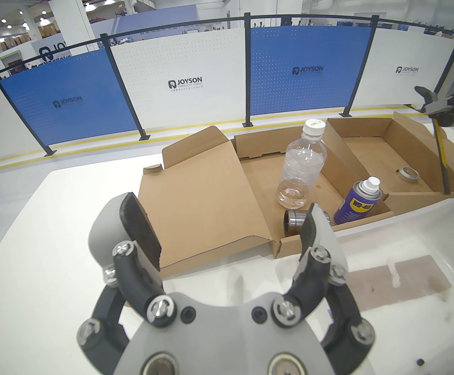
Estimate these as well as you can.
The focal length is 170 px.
[request] Do you know how wide the white cap at pixel <314, 126> is?
a) 1.4 cm b) 2.9 cm
[reply] b)
[request] What's the as-the-crow-flies distance from the white cap at pixel <314, 126> to the metal cylinder at pixel <293, 218>?
a) 15.1 cm b) 9.7 cm c) 6.3 cm
[reply] a)
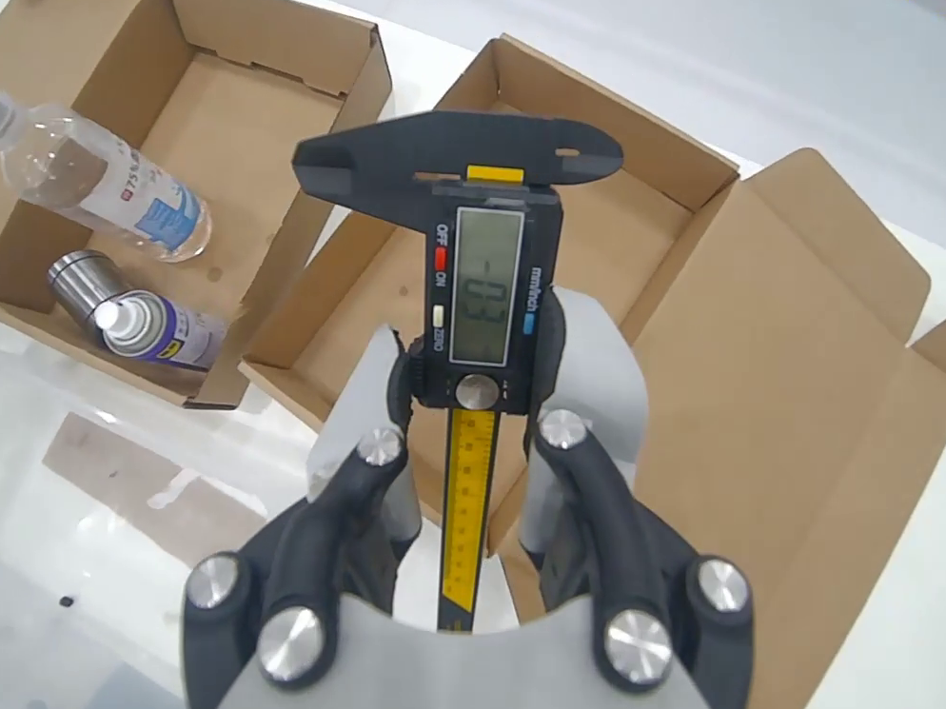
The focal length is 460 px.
[request] Do you know how wide the spray can at pixel <138, 324> is?
a) 2.6 cm b) 4.2 cm
[reply] b)
